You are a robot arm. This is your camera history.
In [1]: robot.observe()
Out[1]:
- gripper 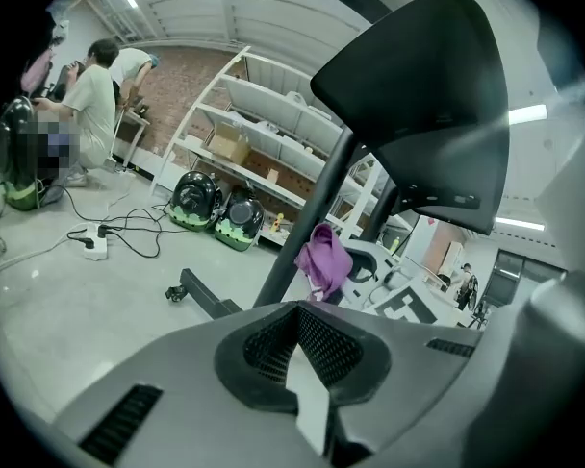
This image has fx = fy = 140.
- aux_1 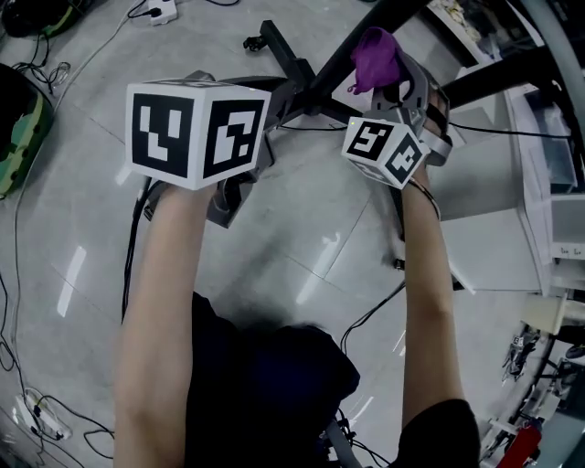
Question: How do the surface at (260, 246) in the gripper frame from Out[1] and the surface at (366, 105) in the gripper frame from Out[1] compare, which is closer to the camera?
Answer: the surface at (366, 105) in the gripper frame from Out[1]

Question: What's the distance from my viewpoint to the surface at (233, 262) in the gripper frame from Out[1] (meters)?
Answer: about 0.866 m

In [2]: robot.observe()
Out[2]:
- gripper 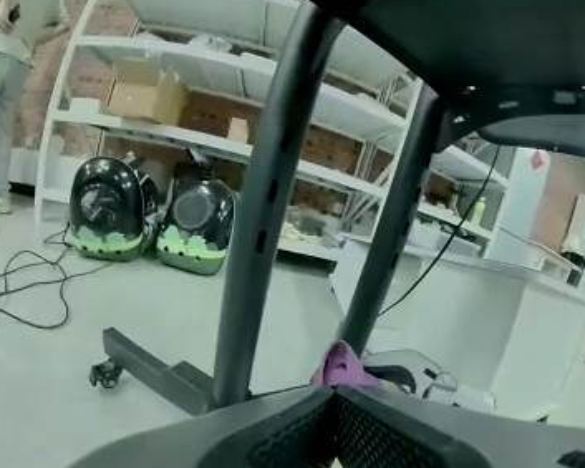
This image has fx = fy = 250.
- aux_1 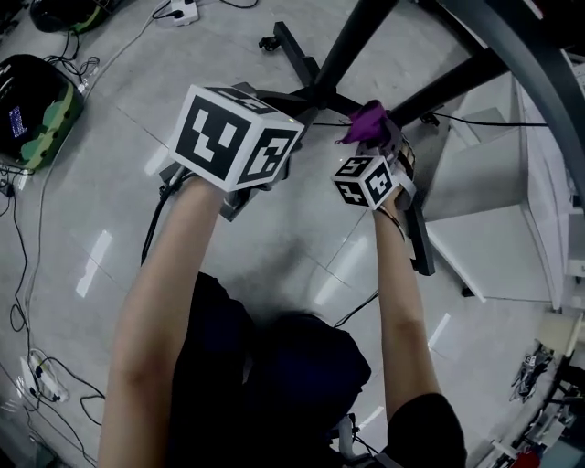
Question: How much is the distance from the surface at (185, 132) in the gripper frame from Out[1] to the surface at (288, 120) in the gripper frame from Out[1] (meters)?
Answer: about 1.158 m

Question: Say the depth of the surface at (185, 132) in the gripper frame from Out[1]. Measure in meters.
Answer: about 1.107 m

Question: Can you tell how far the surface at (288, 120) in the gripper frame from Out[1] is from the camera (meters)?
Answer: about 1.485 m

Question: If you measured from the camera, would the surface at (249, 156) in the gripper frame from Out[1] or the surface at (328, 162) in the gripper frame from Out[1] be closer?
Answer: the surface at (328, 162) in the gripper frame from Out[1]

